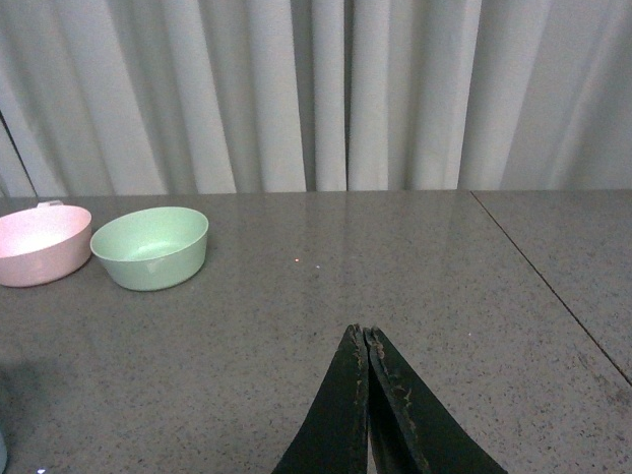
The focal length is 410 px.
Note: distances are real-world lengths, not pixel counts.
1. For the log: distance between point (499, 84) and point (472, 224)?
7.9 in.
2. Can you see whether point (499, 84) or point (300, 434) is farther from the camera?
Point (499, 84).
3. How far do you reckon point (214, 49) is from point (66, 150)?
11.0 in.
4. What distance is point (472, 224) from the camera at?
20.8 in.
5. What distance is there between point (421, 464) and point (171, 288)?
15.3 in.
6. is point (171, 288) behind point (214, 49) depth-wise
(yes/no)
No.
